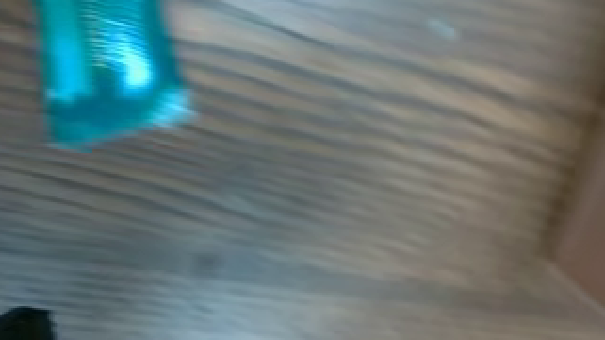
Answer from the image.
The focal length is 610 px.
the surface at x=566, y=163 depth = 20 centimeters
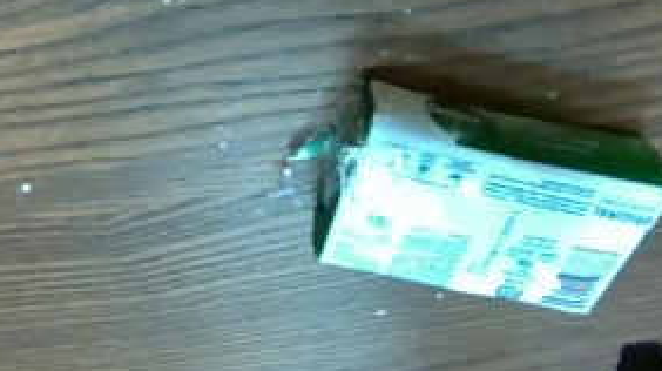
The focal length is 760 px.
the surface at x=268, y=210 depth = 26 centimeters
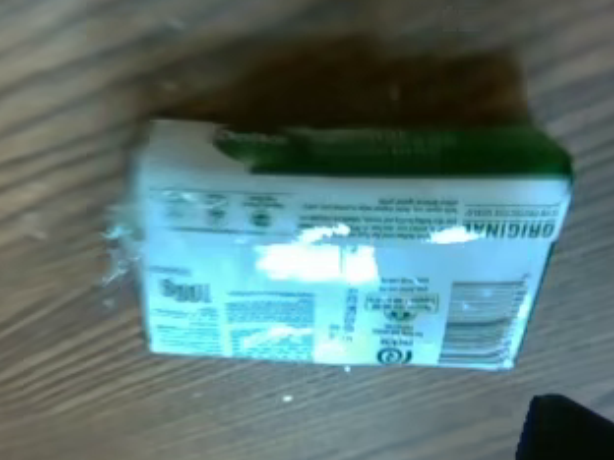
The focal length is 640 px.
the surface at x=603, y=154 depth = 15 centimeters
